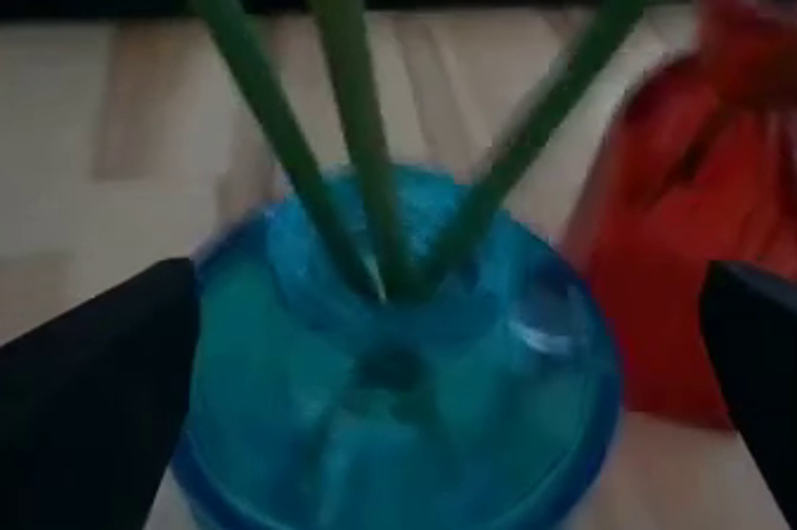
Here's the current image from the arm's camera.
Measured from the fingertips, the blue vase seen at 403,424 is 2.0 cm away.
